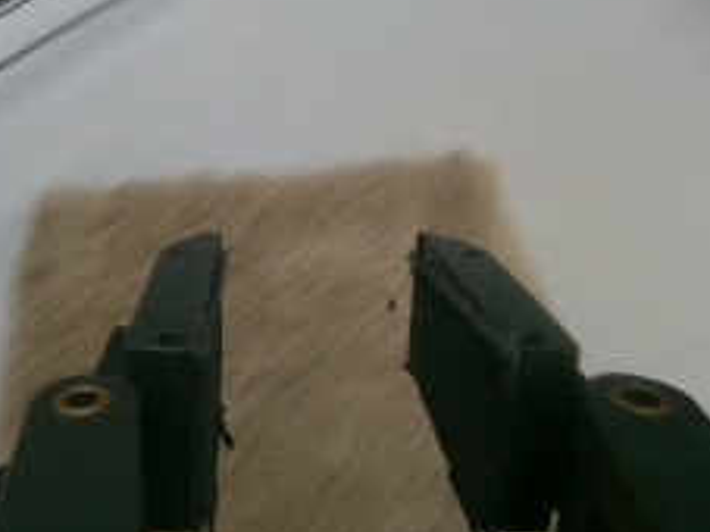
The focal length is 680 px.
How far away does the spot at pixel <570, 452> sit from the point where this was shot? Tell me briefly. About 74 millimeters.
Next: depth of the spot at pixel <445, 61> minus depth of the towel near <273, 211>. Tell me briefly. By about 43 millimeters.
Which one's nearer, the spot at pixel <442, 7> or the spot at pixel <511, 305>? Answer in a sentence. It's the spot at pixel <511, 305>.
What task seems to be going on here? The open gripper seems to be positioned over a piece of tan fuzzy material, perhaps to pick it up.
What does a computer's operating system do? It manages the computer's hardware and lets other programs run on it.
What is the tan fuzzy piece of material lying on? a plain white surface
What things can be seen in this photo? Two dark gripper jaws, a tan fuzzy piece of material and a white surface are in view.
